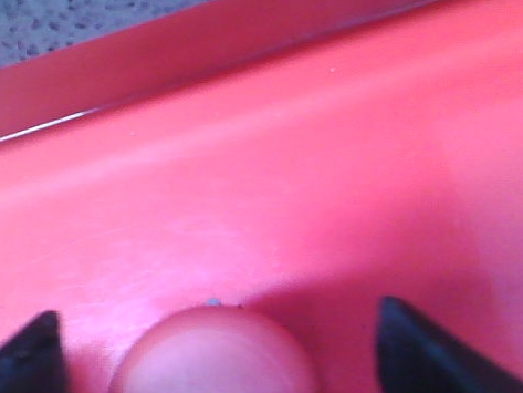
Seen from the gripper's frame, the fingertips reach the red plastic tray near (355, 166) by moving 1.6 in right, 0.8 in up and 2.6 in forward.
